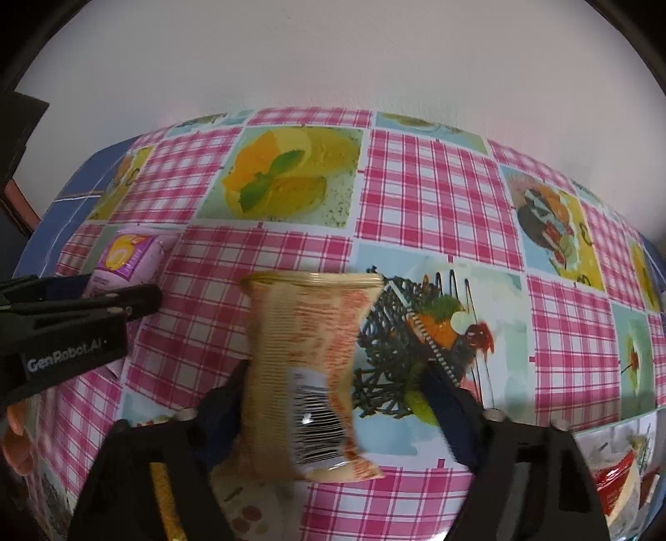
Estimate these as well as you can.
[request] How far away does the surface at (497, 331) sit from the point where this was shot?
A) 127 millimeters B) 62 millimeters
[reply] A
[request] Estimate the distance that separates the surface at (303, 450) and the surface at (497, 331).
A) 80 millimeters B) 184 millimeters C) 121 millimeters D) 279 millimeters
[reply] C
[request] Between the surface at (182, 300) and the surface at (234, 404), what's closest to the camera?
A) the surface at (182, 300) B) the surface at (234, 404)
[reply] B
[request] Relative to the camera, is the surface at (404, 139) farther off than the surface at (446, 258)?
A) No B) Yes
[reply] B
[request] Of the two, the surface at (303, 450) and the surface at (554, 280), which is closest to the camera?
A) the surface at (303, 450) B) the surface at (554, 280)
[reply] A
